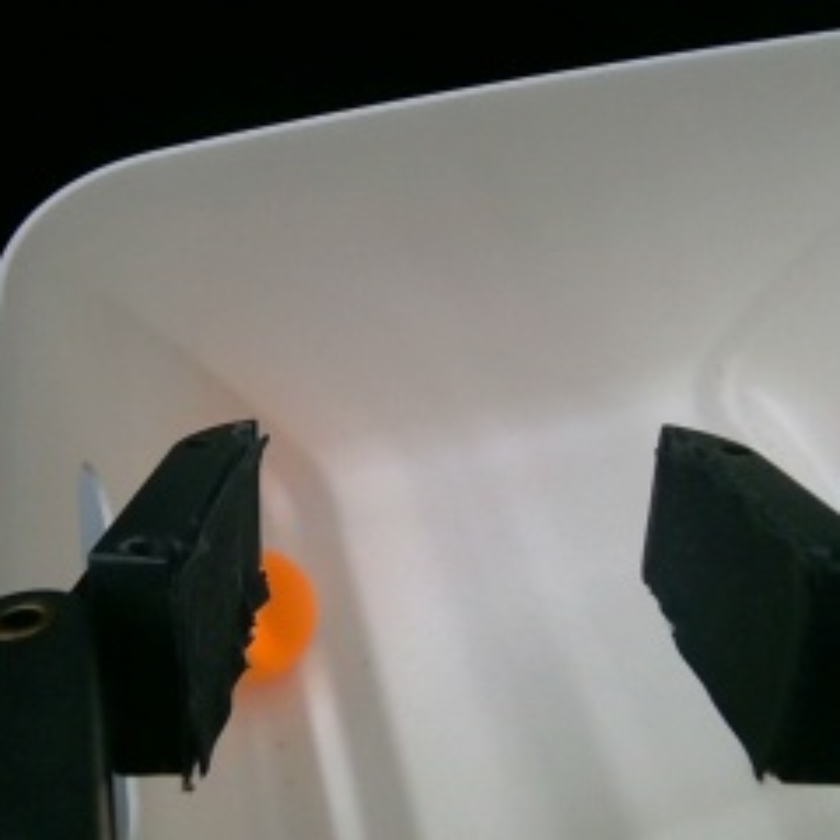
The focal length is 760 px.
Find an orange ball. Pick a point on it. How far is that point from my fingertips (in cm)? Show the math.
Where the fingertips would meet: at (440, 464), depth: about 11.2 cm
Orange ball: at (292, 610), depth: about 25.2 cm
Forward = object depth - fingertip depth = 25.2 - 11.2 = 14.0 cm
Right of the fingertips: about -3.8 cm
Down from the fingertips: about 5.7 cm
Distance = sqrt(forward^2 + right^2 + down^2) = sqrt(14.0^2 + (-3.8)^2 + 5.7^2) = 15.6 cm
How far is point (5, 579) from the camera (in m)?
0.12
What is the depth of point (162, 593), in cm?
7.0
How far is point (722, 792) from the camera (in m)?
0.23
